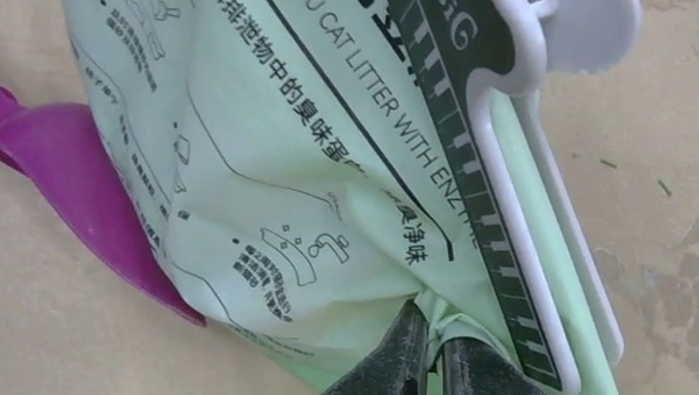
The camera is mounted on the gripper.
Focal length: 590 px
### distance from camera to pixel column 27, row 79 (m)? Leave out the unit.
0.318

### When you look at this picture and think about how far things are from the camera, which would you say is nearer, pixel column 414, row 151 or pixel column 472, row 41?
pixel column 472, row 41

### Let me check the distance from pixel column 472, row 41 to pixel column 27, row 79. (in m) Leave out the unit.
0.285

